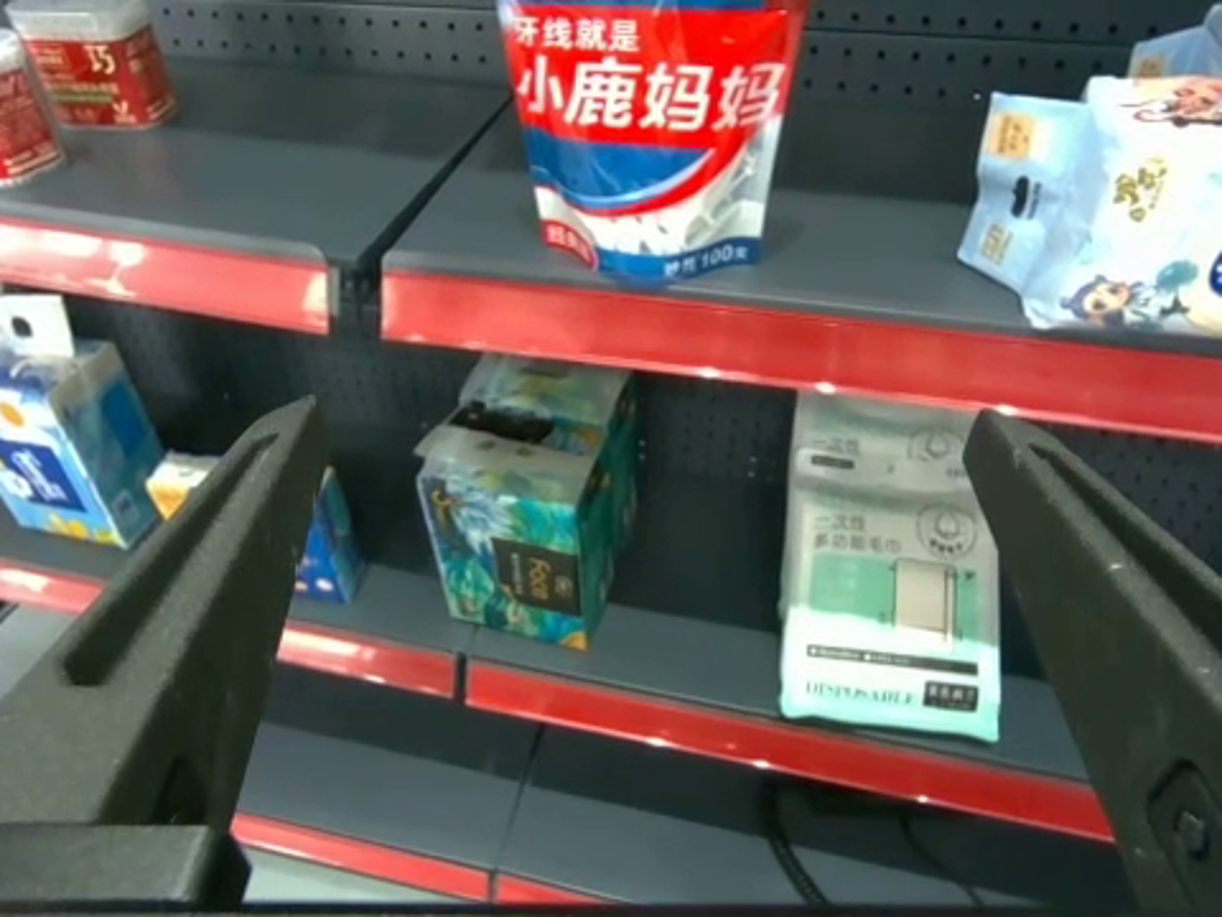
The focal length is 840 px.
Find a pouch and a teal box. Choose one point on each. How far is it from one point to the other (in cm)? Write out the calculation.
Pouch: pixel (653, 128), depth ≈ 40.4 cm
Teal box: pixel (528, 497), depth ≈ 60.8 cm
Offset in the image plane ≈ 19.9 cm
Depth offset = 60.8 − 40.4 = 20.4 cm
Distance = √(offset in the image plane² + depth offset²) = √(19.9² + 20.4²) = 28.5 cm
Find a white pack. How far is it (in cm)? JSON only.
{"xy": [892, 599], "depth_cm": 67.7}
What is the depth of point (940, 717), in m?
0.66
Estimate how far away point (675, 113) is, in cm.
39.8
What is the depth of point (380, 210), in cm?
50.1
